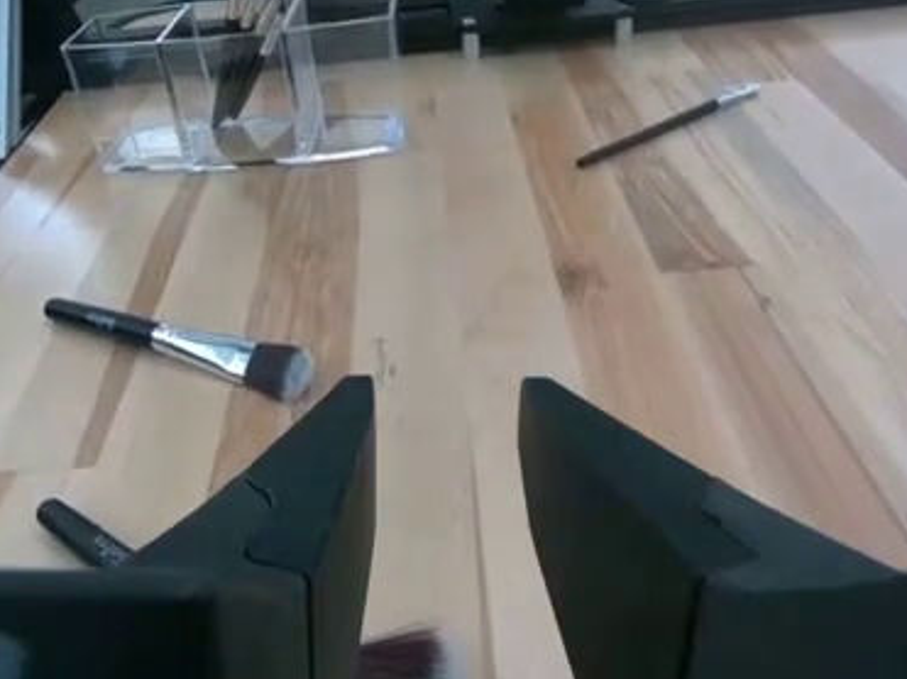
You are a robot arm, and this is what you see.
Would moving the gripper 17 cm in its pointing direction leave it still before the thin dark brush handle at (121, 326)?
yes
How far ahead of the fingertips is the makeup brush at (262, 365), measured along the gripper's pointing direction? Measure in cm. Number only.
17.2
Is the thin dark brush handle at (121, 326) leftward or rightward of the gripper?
left
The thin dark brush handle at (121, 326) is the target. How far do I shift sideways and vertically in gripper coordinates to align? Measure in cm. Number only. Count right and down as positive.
[-11.6, 8.4]
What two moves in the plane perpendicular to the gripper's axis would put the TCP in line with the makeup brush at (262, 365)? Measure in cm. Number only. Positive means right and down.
[-5.2, 8.4]
